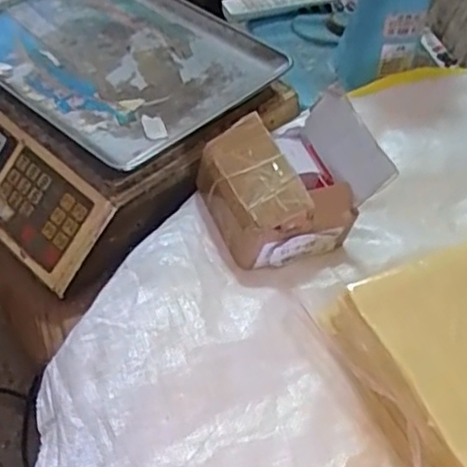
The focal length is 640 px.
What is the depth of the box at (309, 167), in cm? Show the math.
Endpoints: (213, 220), (375, 140)
True size ≈ 15.0 cm
Size in the image = √((375 − 213)² + (220 − 140)²) = 181 px
Distance from the camera = focal length × true size / size in the image = 640 × 15.0 / 181 = 53.0 cm
